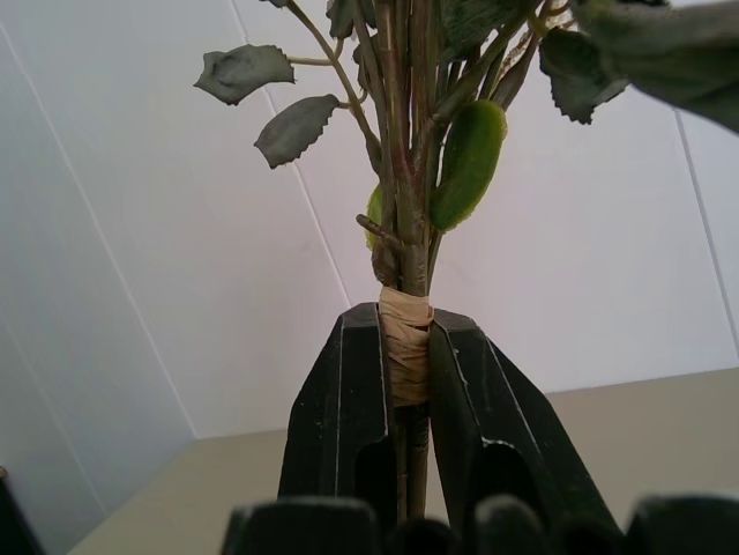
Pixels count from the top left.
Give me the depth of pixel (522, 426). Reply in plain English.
In this image, the depth of pixel (522, 426) is roughly 63 mm.
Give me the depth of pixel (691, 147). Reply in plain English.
In this image, the depth of pixel (691, 147) is roughly 464 mm.
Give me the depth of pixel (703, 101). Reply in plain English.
In this image, the depth of pixel (703, 101) is roughly 72 mm.
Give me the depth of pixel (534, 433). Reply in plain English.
In this image, the depth of pixel (534, 433) is roughly 63 mm.
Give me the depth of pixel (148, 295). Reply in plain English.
In this image, the depth of pixel (148, 295) is roughly 748 mm.
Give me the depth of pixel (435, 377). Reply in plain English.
In this image, the depth of pixel (435, 377) is roughly 82 mm.
